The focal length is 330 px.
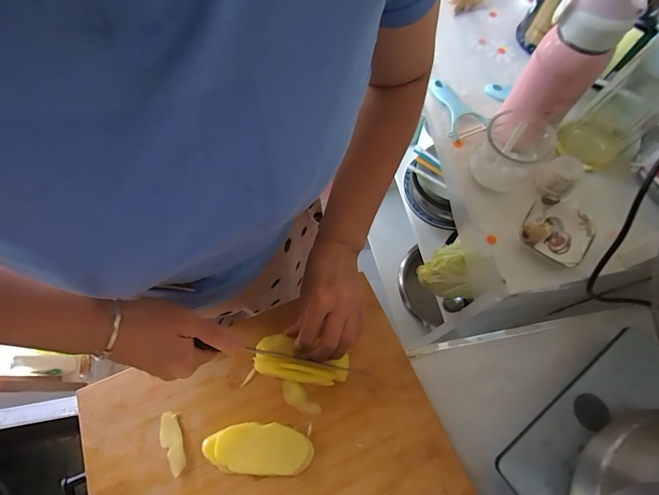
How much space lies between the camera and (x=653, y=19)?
461 millimetres

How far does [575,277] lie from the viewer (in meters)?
0.416

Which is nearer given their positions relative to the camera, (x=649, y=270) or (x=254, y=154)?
(x=254, y=154)

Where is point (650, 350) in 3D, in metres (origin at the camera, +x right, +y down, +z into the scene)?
(0.402, 0.129, 0.418)

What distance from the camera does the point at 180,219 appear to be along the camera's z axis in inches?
7.73

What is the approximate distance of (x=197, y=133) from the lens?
0.581ft

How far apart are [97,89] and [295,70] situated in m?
0.097

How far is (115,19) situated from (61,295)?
241 mm

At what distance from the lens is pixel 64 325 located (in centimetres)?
27.7

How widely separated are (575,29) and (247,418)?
1.894 feet

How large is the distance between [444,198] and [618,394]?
42.6 centimetres

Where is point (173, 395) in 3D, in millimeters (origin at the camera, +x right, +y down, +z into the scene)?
(-193, 183, 413)

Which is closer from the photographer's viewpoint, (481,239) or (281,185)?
(281,185)

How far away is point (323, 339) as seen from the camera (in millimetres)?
355

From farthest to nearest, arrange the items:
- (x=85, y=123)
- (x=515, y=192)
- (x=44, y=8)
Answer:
(x=515, y=192), (x=85, y=123), (x=44, y=8)

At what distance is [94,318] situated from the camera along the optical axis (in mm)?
286

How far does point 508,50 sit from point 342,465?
71.0 cm

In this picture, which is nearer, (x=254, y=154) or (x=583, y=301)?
(x=254, y=154)

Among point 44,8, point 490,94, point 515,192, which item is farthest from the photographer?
point 490,94

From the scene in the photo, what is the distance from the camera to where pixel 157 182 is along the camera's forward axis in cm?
18.0

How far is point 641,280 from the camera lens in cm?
43.6

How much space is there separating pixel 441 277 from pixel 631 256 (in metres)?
0.249

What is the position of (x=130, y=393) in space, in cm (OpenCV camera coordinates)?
(-24.8, 18.1, 41.5)
